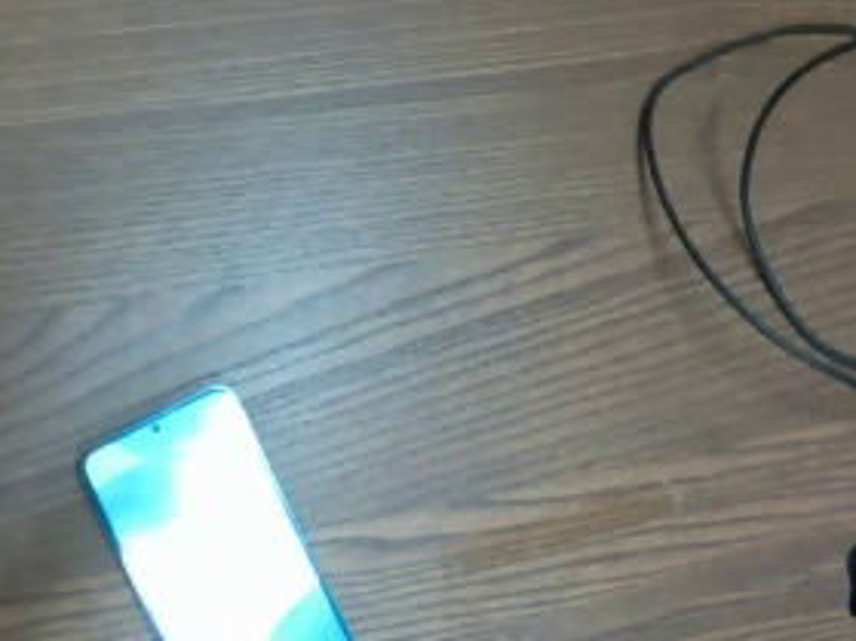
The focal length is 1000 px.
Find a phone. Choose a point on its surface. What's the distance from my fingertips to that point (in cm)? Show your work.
Where the fingertips would meet: at (312, 541), depth: about 9.5 cm
Phone: at (191, 507), depth: about 44.6 cm
Ahead = object depth - fingertip depth = 44.6 - 9.5 = 35.1 cm
Right of the fingertips: about -5.8 cm
Down from the fingertips: about 10.9 cm
Straight-line distance = sqrt(ahead^2 + right^2 + down^2) = sqrt(35.1^2 + (-5.8)^2 + 10.9^2) = 37.2 cm
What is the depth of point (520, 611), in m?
0.474
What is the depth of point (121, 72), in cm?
49.7
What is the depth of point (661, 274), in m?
0.534
